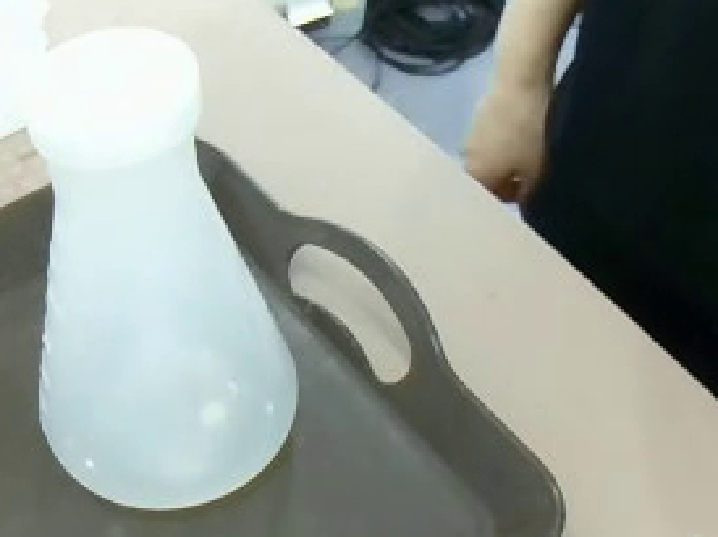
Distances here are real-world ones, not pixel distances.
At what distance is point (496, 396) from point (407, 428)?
0.04 metres

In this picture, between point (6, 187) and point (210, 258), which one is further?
point (6, 187)

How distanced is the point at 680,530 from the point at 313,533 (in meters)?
0.15

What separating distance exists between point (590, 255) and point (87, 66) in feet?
1.21

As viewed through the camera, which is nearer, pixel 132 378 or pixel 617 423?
pixel 132 378

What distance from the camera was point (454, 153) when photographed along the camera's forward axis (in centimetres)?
178.9

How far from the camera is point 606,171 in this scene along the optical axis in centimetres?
51.2

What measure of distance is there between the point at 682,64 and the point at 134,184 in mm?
290

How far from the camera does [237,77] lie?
550 millimetres

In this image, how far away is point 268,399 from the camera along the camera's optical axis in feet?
1.16

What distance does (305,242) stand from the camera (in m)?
0.42

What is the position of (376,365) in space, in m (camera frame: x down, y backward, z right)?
(0.041, -0.405, 0.007)

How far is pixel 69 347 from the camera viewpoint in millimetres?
311

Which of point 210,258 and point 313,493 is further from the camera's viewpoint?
point 313,493

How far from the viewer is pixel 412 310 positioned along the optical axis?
387 mm

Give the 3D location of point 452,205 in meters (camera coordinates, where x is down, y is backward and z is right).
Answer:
(-0.032, -0.478, 0.047)

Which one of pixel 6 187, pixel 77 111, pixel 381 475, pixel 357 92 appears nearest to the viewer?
pixel 77 111

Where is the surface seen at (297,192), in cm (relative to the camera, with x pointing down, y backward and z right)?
(-3.9, -48.3, -3.1)

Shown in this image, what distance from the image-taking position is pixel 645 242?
503 mm

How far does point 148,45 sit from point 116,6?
1.220 ft

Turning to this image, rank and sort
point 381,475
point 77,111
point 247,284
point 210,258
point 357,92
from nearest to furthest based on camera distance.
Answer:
point 77,111, point 210,258, point 247,284, point 381,475, point 357,92

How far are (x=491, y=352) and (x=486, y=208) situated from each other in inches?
3.57

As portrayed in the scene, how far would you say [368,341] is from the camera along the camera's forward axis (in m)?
0.41
